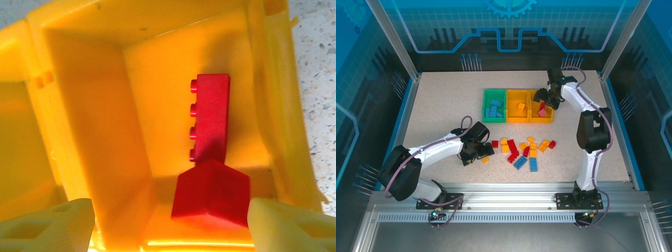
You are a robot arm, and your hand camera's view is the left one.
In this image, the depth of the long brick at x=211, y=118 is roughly 14 cm.
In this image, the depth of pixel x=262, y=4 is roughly 8 cm.
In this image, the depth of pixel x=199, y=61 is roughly 16 cm.
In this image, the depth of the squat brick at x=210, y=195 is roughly 11 cm.
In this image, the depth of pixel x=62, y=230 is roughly 7 cm.
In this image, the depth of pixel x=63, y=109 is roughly 12 cm.
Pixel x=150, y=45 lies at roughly 17 cm from the camera.
